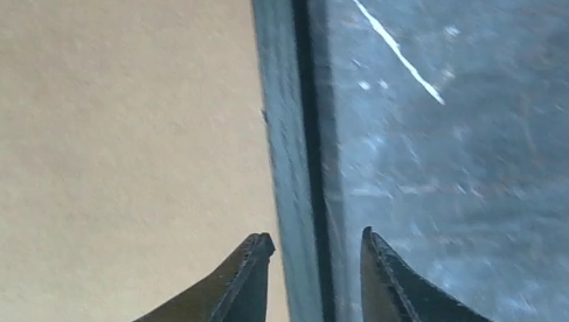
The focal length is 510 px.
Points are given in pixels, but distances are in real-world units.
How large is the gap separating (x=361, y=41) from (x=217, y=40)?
0.058m

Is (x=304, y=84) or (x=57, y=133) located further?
(x=57, y=133)

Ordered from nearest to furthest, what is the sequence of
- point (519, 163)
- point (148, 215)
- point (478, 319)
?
point (478, 319) → point (519, 163) → point (148, 215)

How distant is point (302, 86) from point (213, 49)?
39 mm

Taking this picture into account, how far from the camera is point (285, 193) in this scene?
0.691ft

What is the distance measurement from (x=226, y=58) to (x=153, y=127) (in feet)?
0.157

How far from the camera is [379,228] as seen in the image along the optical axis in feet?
0.654

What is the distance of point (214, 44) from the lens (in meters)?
0.204

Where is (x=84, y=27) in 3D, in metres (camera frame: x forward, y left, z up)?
(0.224, 0.085, 0.057)

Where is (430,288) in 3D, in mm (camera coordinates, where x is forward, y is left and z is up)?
(96, -29, -25)

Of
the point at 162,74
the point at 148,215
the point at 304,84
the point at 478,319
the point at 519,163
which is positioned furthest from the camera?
the point at 148,215

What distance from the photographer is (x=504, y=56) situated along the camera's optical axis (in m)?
0.165

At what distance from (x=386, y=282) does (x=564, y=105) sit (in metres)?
0.105

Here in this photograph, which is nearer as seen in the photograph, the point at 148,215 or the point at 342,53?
the point at 342,53

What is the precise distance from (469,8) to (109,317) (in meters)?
0.230

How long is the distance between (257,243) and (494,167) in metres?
0.095

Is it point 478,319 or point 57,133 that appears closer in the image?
point 478,319

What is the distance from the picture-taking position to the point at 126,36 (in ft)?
0.713

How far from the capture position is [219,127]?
214 millimetres

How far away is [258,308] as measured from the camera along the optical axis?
0.383 feet

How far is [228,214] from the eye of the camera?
0.735 ft

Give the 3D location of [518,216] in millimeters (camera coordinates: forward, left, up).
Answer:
(177, -85, -20)

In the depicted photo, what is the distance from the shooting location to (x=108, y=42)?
22.2cm
